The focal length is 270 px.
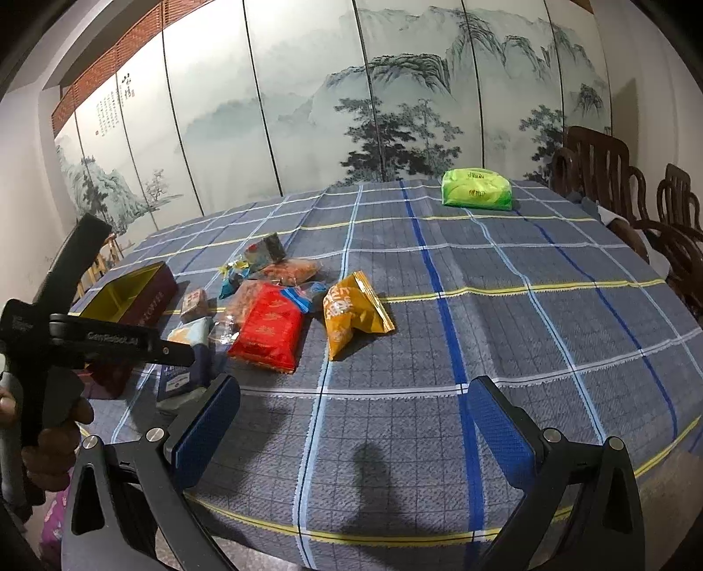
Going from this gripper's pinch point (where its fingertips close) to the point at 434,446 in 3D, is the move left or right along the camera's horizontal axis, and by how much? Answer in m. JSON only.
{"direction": "right", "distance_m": 0.051}

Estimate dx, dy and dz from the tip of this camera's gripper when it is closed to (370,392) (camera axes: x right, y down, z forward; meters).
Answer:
(0.012, 0.034, 0.064)

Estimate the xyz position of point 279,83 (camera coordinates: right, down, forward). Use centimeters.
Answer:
(-32.6, -95.5, 89.3)

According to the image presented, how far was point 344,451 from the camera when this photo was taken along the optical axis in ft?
0.515

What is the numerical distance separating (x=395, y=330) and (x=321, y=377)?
0.258ft

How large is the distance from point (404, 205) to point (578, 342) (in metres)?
0.408

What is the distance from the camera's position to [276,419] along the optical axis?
0.183 m

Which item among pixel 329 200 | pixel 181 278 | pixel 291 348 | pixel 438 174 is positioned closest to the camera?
pixel 291 348

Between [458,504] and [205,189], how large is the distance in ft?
5.186

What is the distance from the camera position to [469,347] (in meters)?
0.209

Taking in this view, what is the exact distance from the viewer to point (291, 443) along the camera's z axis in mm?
165

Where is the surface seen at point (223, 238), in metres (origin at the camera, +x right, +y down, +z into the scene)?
(-0.278, -0.127, 0.527)

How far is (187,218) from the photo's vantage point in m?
1.351

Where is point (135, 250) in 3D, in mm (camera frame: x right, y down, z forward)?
(-750, -164, 699)

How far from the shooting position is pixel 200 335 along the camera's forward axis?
0.251 metres

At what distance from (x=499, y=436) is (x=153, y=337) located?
7.53 inches

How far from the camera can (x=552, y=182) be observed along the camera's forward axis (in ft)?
3.415

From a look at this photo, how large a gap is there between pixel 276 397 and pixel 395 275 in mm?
189

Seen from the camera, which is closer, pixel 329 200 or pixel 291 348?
pixel 291 348

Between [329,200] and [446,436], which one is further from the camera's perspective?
[329,200]

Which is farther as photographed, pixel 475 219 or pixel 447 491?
pixel 475 219

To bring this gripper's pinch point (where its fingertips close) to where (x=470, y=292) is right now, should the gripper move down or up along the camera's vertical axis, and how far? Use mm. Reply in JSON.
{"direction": "up", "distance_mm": 42}

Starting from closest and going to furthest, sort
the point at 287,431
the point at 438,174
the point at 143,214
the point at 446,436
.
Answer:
the point at 446,436 < the point at 287,431 < the point at 438,174 < the point at 143,214

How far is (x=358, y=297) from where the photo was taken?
9.18 inches

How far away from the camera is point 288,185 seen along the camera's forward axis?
1.206 meters

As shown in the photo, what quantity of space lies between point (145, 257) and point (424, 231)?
2.334 feet

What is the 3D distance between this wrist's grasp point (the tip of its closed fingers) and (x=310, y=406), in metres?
0.082
